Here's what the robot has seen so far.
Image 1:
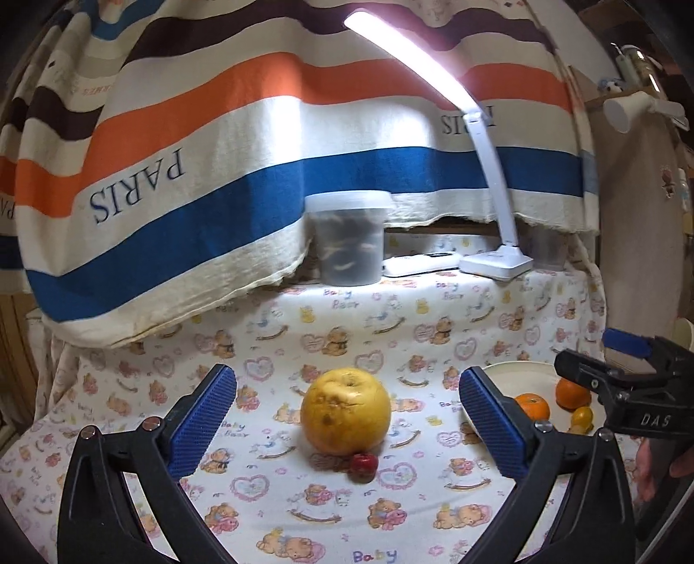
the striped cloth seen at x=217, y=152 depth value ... 21.6 centimetres
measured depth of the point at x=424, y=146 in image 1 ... 31.3 centimetres
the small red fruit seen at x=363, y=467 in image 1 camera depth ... 19.1 centimetres
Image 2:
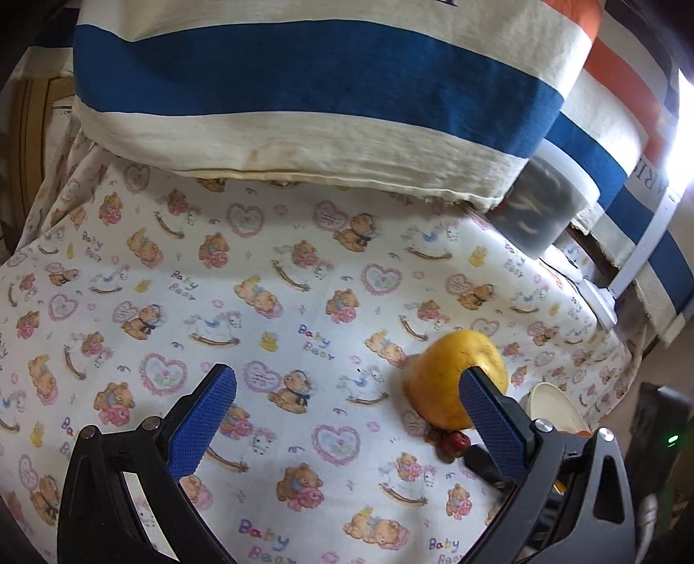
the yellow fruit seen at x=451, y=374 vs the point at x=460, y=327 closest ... the yellow fruit seen at x=451, y=374
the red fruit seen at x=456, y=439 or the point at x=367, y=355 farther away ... the point at x=367, y=355
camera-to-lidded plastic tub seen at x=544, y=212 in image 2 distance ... 19.3 centimetres
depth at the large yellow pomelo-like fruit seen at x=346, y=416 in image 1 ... 20.7 centimetres
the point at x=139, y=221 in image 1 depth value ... 20.9 centimetres
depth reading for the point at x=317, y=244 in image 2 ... 22.4 centimetres
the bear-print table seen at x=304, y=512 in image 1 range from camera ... 15.6 centimetres
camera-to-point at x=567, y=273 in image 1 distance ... 34.0 centimetres
